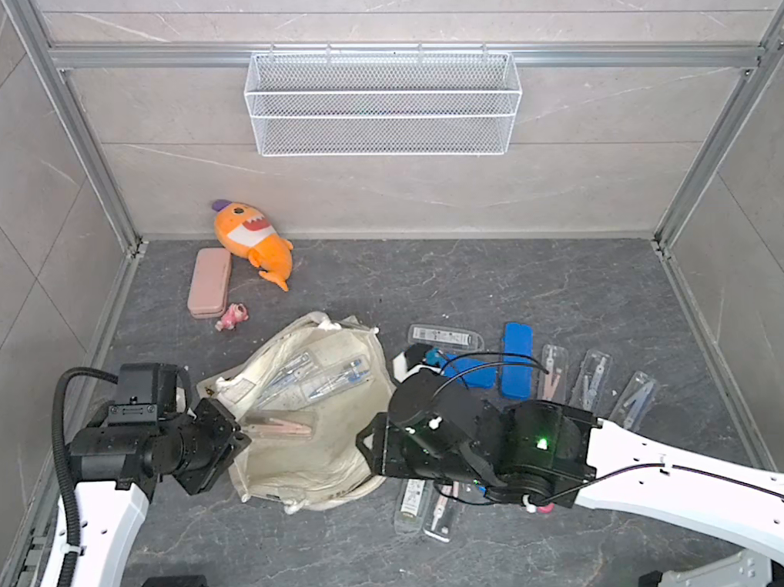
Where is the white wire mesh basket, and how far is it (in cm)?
(376, 110), 90.1 cm
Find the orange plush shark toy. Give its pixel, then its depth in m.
(244, 231), 1.129 m
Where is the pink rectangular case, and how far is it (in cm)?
(209, 281), 112.6 cm
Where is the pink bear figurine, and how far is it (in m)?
(235, 314), 1.072 m
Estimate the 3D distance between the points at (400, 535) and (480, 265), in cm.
57.2
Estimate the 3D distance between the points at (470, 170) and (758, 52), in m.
0.512
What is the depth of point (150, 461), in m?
0.525
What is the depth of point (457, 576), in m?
0.806
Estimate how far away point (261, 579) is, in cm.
80.1
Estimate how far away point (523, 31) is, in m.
0.917
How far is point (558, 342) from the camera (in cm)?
105.7
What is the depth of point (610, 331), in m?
1.079
